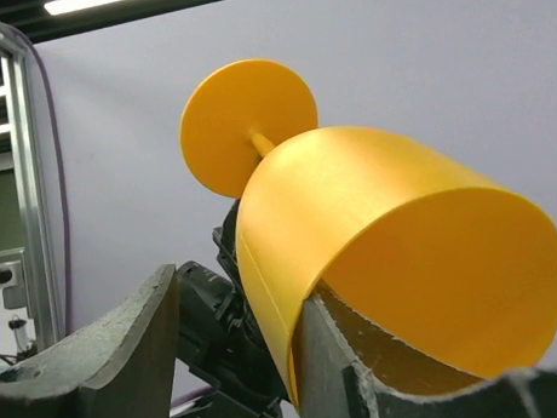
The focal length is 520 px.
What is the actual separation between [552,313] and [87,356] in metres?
0.135

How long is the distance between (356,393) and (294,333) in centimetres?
6.2

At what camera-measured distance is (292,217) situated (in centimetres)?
14.8

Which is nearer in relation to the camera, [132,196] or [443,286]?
[443,286]

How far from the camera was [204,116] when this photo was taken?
0.827 ft

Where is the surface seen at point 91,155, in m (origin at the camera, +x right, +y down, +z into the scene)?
(-0.282, -0.080, 0.768)

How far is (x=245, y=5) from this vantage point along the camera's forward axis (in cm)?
77.6

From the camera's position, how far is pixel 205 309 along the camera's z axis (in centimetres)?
38.8

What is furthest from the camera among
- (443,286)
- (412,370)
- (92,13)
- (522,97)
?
(92,13)

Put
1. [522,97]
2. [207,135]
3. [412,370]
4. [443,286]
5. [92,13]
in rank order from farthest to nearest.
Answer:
[92,13] → [522,97] → [207,135] → [443,286] → [412,370]

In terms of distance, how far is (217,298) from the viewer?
392mm

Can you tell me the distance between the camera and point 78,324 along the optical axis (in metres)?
0.746

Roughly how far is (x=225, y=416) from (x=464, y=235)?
0.918 ft

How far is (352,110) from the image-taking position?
75.5 cm

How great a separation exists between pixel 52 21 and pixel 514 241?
2.983 metres

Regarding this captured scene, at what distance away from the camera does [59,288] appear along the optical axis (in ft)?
2.418

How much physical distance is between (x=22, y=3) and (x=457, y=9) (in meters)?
2.374

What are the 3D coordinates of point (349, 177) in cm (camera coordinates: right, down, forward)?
(1.9, -0.9, 14.5)

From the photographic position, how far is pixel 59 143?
30.40 inches

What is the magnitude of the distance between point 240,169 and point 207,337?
171mm

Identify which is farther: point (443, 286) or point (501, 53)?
point (501, 53)

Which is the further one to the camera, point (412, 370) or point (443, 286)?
point (443, 286)

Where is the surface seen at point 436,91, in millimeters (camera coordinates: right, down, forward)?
(219, -164, 751)
